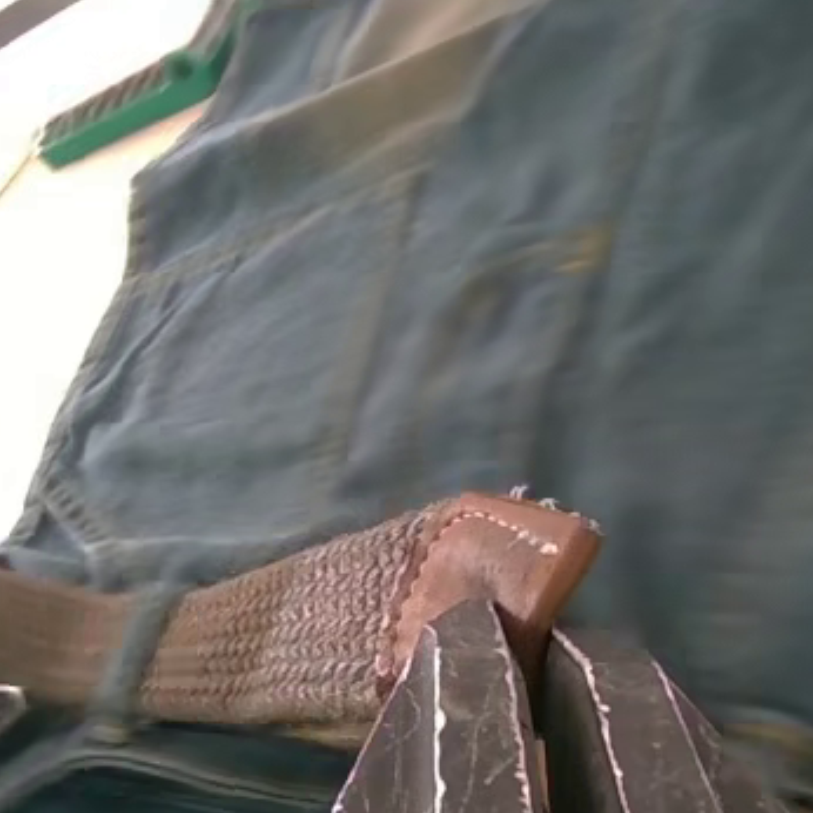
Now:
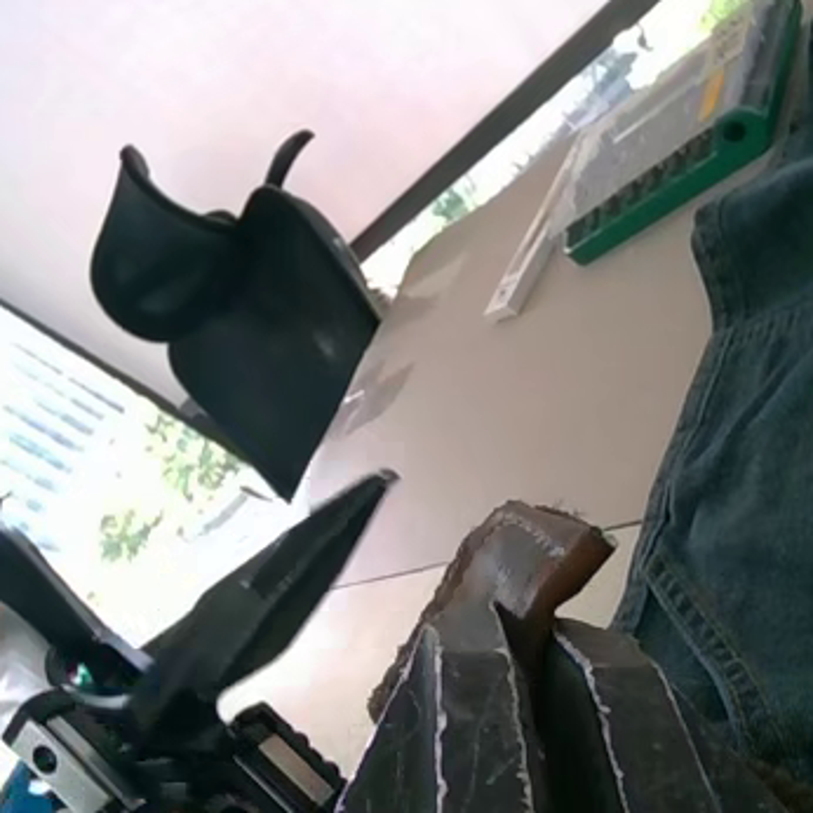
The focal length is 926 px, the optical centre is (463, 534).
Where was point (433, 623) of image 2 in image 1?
on the gripper
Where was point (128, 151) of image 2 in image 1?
out of view
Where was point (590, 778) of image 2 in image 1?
on the gripper
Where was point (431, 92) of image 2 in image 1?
out of view
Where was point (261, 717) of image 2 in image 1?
out of view
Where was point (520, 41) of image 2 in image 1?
out of view
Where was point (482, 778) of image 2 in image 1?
on the gripper
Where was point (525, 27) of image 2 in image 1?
out of view
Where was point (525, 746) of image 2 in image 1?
on the gripper
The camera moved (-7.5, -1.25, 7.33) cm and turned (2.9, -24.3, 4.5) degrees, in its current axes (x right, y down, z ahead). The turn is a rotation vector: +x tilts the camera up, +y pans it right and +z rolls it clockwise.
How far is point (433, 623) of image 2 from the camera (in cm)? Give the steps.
Match in image 1: it moves with the camera, so can't triangulate
Depth: about 8.6 cm
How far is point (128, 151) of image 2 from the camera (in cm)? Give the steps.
Match in image 1: out of view, so can't triangulate
Depth: about 87.6 cm
